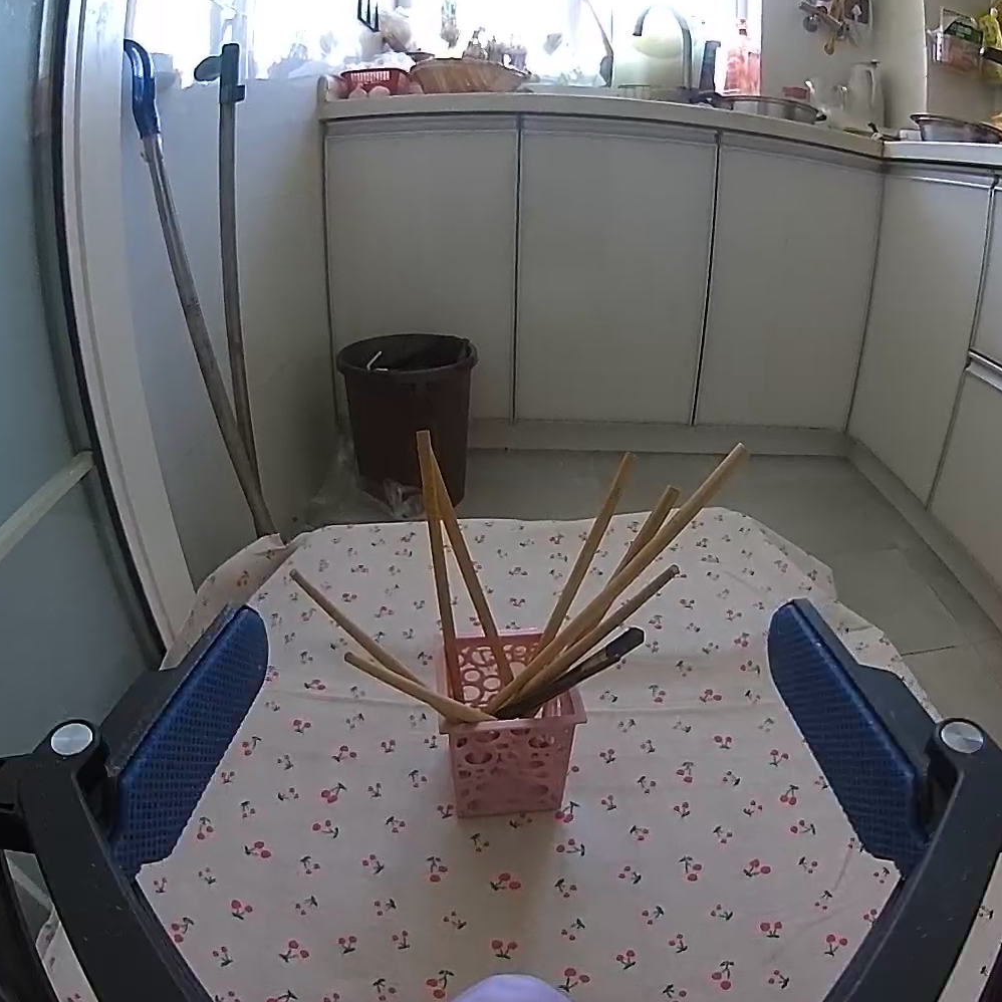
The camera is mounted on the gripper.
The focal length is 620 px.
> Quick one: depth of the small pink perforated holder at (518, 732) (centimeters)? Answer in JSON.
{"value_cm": 29.7}
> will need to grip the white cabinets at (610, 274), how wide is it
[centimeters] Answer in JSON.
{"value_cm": 39.4}
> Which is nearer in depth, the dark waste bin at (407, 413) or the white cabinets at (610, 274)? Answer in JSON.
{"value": "dark waste bin"}
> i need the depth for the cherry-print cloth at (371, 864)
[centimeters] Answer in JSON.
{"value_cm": 29.7}
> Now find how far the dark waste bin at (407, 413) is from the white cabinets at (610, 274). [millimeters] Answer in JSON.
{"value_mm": 511}
